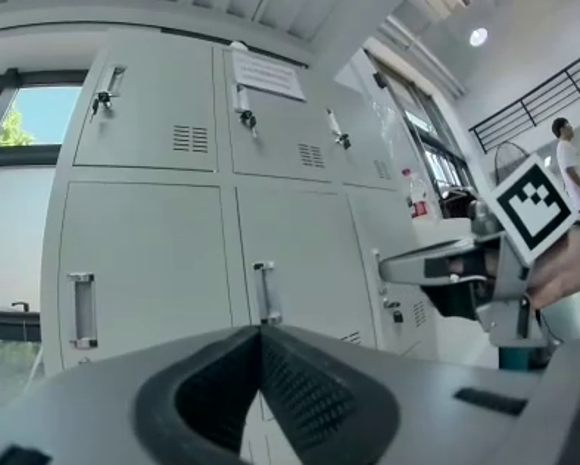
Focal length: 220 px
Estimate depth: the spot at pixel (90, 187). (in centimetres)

26.2

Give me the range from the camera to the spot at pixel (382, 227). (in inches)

23.4

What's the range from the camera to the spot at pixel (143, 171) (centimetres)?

31.5

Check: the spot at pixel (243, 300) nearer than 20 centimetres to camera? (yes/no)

No.

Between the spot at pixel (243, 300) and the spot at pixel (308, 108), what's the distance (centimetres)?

53.9

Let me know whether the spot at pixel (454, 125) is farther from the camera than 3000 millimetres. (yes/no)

Yes.

